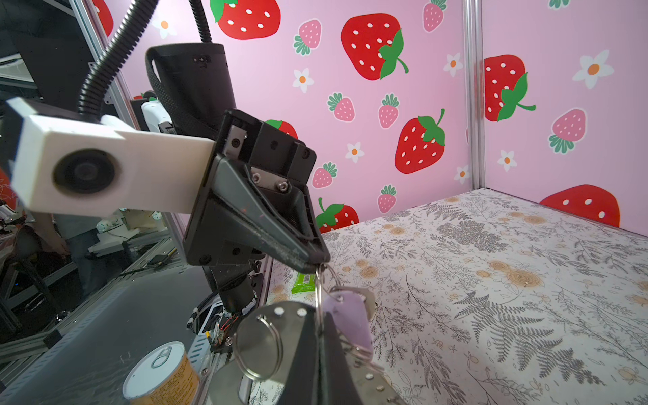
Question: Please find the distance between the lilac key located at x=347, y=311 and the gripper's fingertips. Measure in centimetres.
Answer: 1.5 cm

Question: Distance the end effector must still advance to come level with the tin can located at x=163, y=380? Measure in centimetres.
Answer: 10.5 cm

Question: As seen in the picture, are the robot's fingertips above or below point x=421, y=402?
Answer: Above

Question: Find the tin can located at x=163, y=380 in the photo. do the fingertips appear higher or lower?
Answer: Higher

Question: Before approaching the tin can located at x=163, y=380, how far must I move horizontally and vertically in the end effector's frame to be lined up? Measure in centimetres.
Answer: Left 20.5 cm, down 24.8 cm

